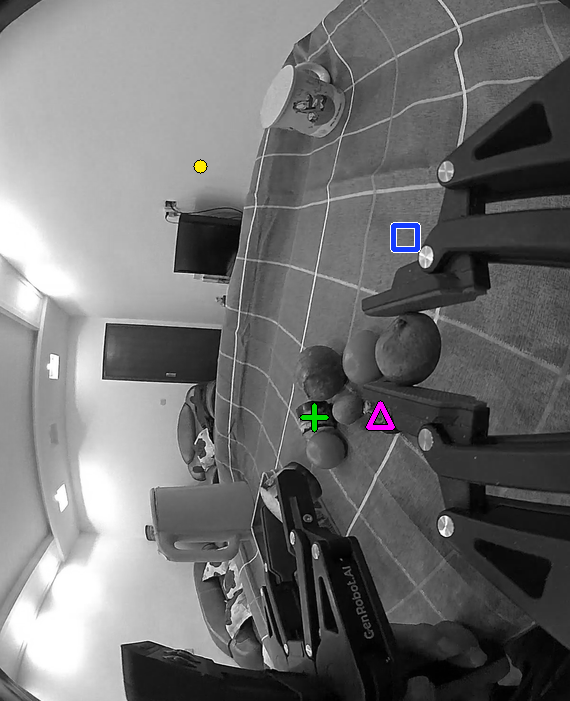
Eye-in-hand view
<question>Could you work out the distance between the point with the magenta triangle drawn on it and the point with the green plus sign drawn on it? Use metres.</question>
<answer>About 0.093 m.</answer>
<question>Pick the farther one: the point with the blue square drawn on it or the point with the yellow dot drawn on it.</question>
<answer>The point with the yellow dot drawn on it.</answer>
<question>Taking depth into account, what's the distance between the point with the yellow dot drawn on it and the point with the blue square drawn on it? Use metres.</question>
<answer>About 1.431 m.</answer>
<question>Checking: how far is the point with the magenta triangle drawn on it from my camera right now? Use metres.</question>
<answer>About 0.187 m.</answer>
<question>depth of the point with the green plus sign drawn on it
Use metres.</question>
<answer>About 0.270 m.</answer>
